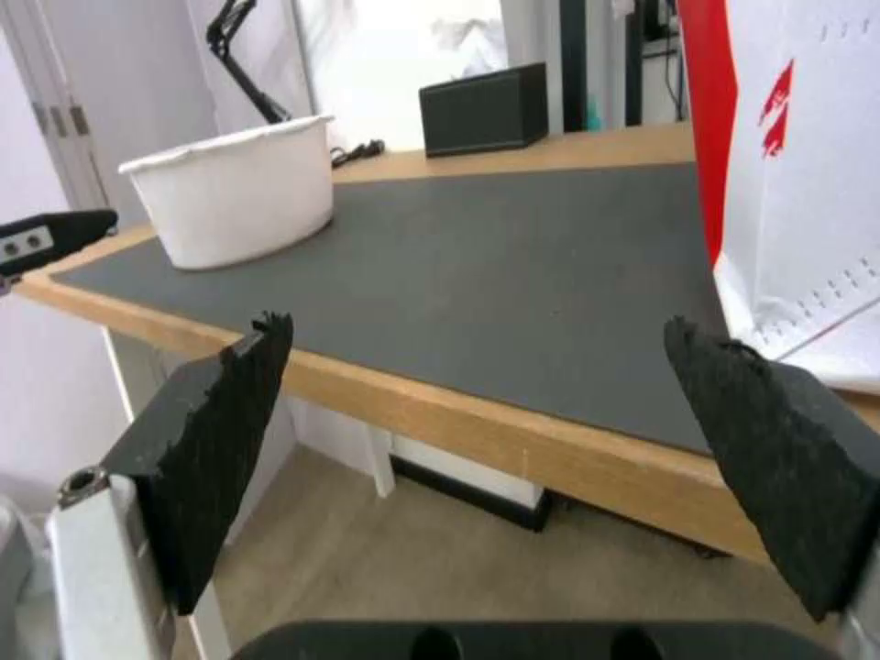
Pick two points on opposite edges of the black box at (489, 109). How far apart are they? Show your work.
Real size ≈ 22.6 cm
Endpoints: (421, 118), (546, 103)
Apparent size = √((546 − 421)² + (118 − 103)²) = 126 px
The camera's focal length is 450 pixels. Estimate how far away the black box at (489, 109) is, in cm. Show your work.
Distance from the camera = focal length × real size ÷ apparent size = 450 × 22.6 ÷ 126 = 80.7 cm
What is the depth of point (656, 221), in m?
0.393
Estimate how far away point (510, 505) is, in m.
1.242
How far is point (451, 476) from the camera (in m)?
1.348
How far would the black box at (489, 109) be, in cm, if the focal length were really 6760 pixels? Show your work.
Distance from the camera = focal length × real size ÷ apparent size = 6760 × 22.6 ÷ 126 = 1212.5 cm
